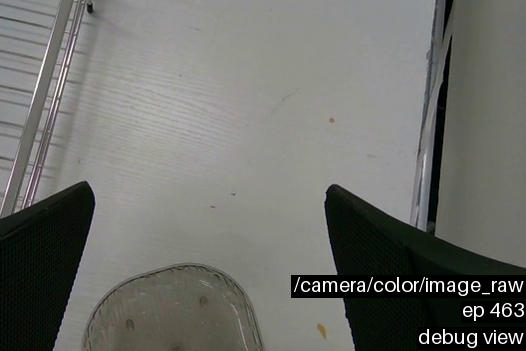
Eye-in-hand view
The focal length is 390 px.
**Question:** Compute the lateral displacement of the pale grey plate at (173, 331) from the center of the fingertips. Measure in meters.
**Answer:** 0.04 to the left

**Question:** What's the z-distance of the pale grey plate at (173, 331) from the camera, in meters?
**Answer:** 0.34

